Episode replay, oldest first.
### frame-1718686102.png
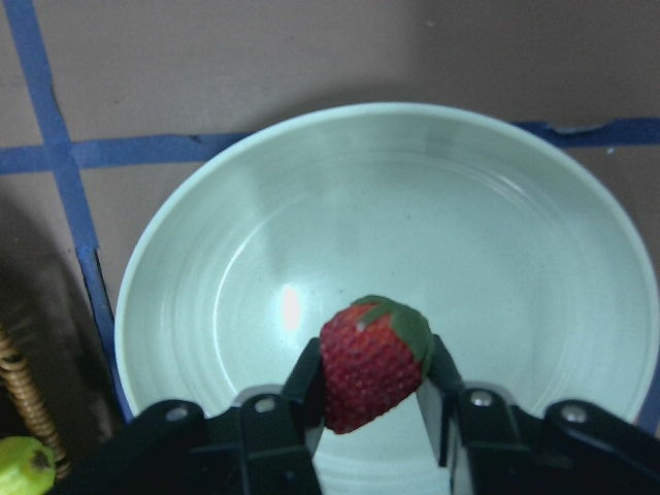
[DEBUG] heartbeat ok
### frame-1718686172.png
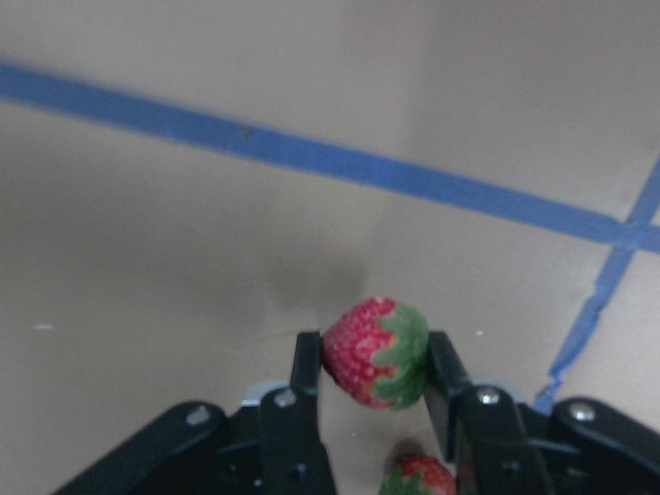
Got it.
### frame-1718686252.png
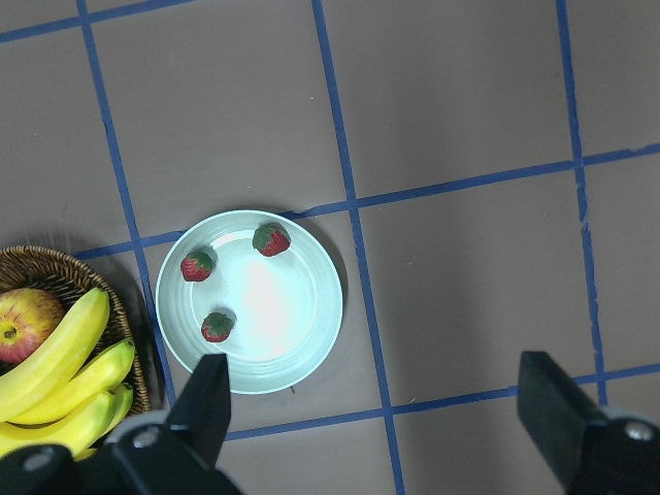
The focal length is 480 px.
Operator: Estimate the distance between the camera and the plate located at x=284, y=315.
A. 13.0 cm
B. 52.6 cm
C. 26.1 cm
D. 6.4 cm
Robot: B.
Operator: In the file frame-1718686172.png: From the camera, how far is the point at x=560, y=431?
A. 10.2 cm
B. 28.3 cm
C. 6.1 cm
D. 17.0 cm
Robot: A.
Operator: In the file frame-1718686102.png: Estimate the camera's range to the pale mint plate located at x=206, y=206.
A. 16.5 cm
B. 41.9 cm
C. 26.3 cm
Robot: A.
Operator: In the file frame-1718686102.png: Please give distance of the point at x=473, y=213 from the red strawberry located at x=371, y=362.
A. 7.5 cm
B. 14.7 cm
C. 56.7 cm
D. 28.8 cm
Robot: A.
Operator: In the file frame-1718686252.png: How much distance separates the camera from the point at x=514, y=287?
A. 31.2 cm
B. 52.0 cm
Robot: B.
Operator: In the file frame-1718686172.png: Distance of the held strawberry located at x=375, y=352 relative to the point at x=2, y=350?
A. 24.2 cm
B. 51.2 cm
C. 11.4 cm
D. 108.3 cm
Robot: C.
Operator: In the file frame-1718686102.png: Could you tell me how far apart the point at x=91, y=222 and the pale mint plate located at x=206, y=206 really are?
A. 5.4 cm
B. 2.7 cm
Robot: A.
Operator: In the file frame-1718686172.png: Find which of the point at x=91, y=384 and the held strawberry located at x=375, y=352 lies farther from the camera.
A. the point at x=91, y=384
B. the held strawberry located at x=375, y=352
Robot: A.
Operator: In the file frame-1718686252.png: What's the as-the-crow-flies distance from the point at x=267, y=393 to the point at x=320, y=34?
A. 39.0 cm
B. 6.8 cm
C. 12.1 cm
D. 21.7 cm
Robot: A.
